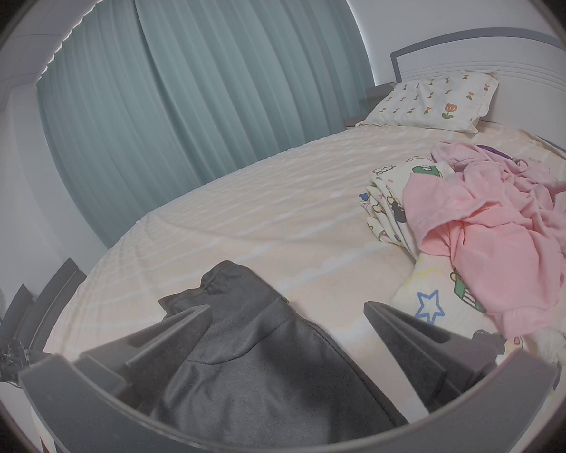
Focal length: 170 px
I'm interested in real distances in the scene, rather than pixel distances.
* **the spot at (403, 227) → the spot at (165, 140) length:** 157.5 cm
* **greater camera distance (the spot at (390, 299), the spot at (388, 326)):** The spot at (390, 299)
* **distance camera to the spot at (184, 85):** 87.9 cm
